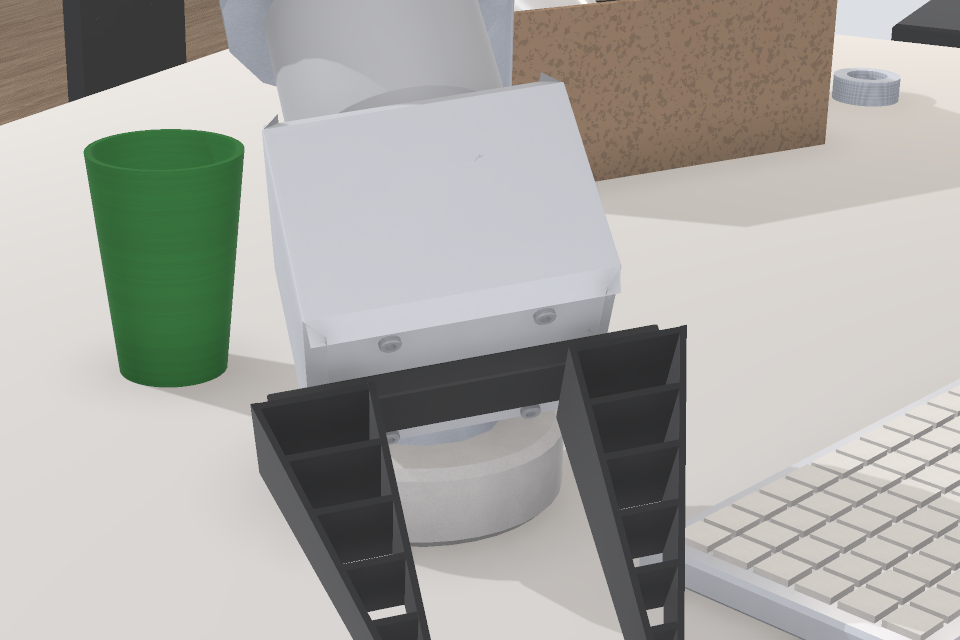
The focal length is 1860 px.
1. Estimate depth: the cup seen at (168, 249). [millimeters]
875 millimeters from the camera.
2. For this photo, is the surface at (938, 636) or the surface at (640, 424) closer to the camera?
Closer: the surface at (640, 424)
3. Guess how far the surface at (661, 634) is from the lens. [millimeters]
Looks like 381 millimeters.
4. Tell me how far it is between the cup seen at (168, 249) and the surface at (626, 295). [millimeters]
approx 285 millimeters
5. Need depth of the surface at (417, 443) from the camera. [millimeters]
Roughly 766 millimeters.
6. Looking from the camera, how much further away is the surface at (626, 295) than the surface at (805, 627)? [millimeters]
355 millimeters, approximately.
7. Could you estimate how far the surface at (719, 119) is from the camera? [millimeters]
The surface at (719, 119) sits about 1295 millimeters away.
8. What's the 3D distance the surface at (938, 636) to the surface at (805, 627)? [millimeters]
Best guess: 48 millimeters.
